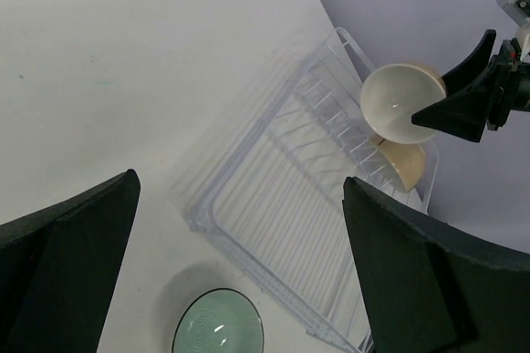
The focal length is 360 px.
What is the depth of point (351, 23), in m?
0.795
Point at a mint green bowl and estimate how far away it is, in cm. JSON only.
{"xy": [222, 325], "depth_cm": 43.0}
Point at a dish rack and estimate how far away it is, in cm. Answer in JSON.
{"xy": [270, 210], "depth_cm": 53.5}
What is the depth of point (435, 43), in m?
0.696
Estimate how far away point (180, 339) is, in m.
0.382
